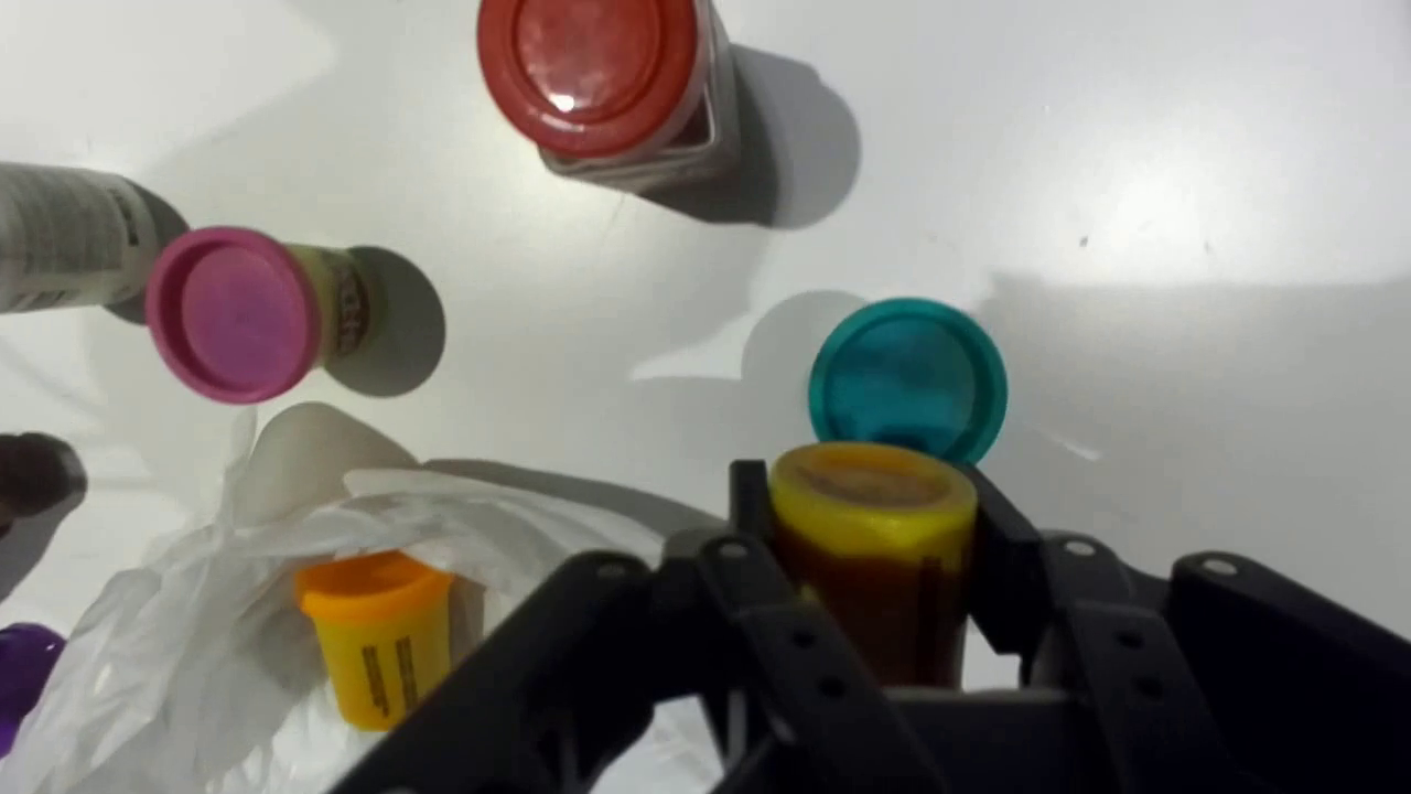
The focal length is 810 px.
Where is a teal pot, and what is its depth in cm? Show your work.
Location: (908, 368)
Opposite edges: (815, 360), (1008, 392)
Apparent span = sqrt((1008 - 815)^2 + (392 - 360)^2) = 196 px
Physical span ≈ 4.9 cm
Depth = focal length * physical span / apparent span = 810 * 4.9 / 196 = 20.3 cm
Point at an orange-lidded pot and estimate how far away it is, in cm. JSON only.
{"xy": [380, 666], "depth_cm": 26.4}
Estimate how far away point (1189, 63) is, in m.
0.234
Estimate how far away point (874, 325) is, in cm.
20.9
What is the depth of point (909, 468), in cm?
15.7
